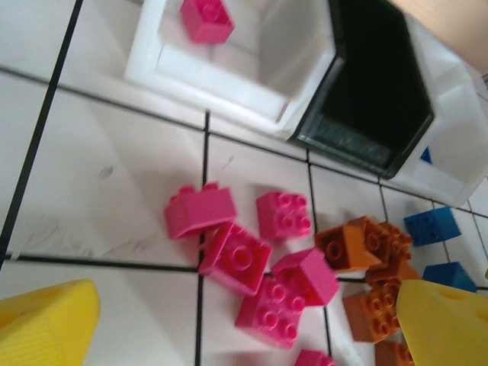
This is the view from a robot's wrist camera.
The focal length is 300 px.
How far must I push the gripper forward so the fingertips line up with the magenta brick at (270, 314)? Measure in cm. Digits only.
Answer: 5.2
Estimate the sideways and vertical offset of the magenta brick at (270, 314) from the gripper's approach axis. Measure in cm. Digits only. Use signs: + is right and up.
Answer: 1.4, -7.0
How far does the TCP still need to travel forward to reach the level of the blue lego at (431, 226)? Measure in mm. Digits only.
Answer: 178
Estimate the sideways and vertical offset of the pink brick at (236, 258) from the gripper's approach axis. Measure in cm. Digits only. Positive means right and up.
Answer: -0.5, -4.5
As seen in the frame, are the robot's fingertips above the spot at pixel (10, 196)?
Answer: no
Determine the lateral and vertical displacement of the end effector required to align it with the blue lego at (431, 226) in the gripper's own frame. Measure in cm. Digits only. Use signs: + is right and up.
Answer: 18.4, -9.6
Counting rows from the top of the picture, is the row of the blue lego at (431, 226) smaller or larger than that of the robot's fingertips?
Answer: smaller
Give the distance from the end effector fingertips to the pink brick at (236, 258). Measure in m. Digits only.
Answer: 0.084
